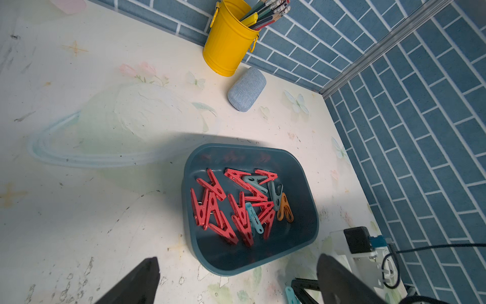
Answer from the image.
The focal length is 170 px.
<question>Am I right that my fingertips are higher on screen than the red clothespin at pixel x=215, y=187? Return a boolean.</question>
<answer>false</answer>
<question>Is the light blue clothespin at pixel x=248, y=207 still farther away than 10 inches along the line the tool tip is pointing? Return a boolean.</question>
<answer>false</answer>
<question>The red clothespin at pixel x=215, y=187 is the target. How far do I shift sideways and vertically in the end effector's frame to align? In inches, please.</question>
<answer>2 inches to the left; 3 inches down</answer>
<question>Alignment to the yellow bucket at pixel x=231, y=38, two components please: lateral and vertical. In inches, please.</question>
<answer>0 inches to the left; 6 inches up</answer>
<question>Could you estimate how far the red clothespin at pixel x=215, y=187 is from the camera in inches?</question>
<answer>11 inches</answer>
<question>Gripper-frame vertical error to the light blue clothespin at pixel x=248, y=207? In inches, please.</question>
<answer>5 inches down</answer>
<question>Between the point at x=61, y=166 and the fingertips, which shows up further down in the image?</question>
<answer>the fingertips</answer>
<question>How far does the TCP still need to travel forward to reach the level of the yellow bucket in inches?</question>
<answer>14 inches</answer>
